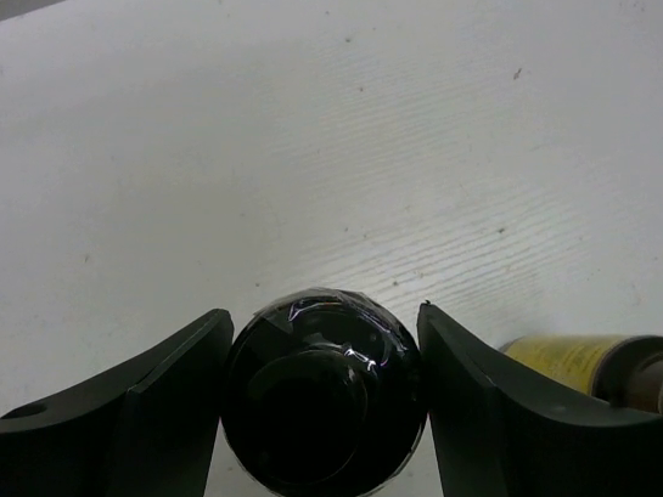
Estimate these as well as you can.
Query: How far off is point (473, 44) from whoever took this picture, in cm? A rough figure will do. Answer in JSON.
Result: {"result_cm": 27}
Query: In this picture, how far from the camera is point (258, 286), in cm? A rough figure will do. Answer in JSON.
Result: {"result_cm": 25}
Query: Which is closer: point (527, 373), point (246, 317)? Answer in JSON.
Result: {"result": "point (527, 373)"}
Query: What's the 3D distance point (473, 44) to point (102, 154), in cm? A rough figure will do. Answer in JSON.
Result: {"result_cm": 22}
